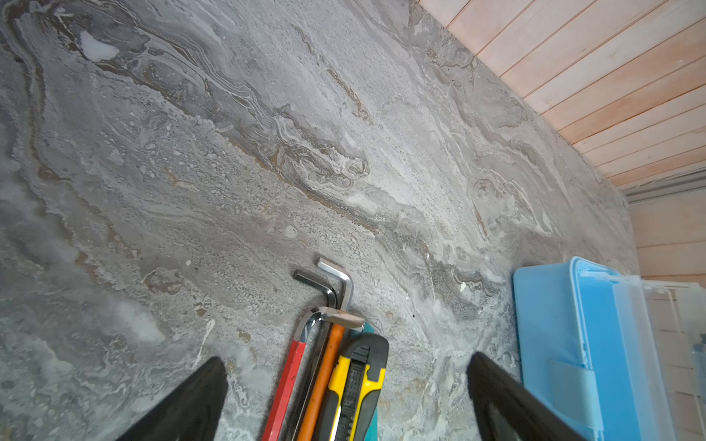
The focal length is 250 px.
A straight line from the surface at column 562, row 149 to the yellow utility knife at column 355, row 390 would be 0.619 m long.
In this image, the depth of the surface at column 603, row 40 is roughly 0.405 m.
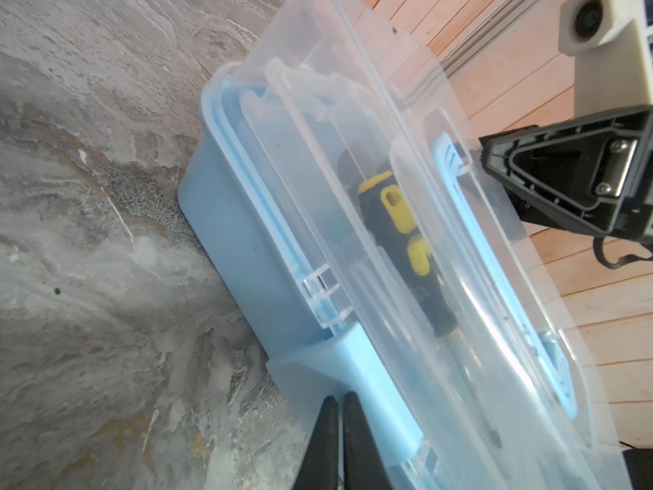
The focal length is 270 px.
A straight line from the blue side latch at column 364, row 373 to the yellow-and-black screwdriver at column 394, row 212 would be 0.051 m long.
In this image, the depth of the yellow-and-black screwdriver at column 394, row 212 is roughly 0.090 m.
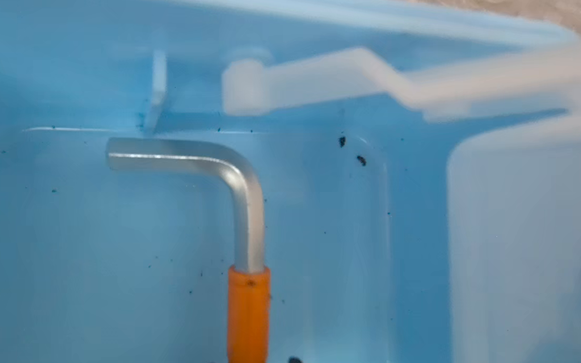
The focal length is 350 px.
A straight line from the orange-handled hex key at column 247, row 309 to the surface at column 321, row 331 would be 0.056 m long.
In this image, the depth of the box floor at column 92, row 281 is roughly 0.098 m.
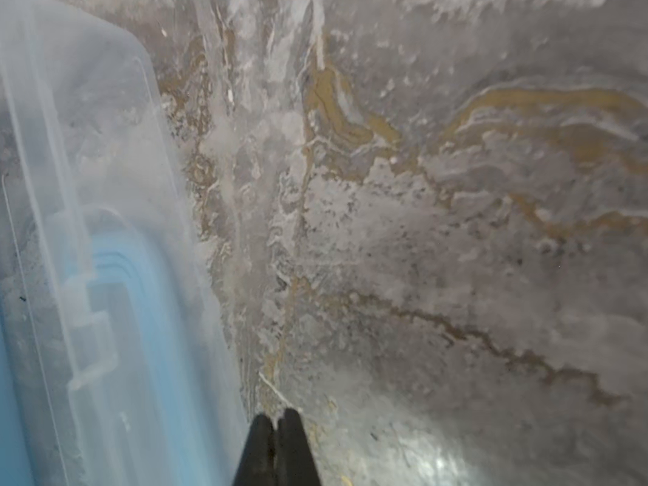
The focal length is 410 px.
A straight line from the surface at column 14, row 474 to the surface at column 567, row 167 would be 0.260 m long.
In this image, the depth of the surface at column 567, row 167 is roughly 0.088 m.
